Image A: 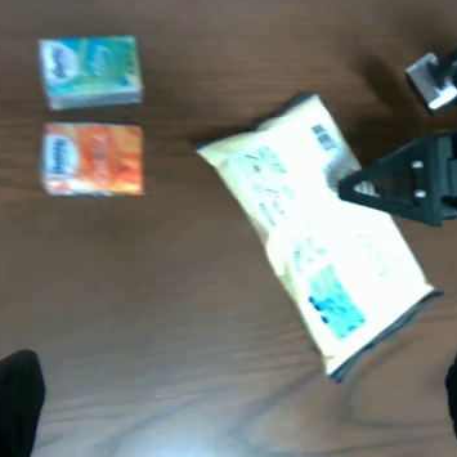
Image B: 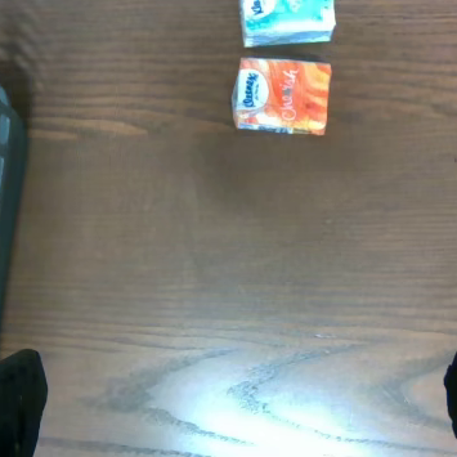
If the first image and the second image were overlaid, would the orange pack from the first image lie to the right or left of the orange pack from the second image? left
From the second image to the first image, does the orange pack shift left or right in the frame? left
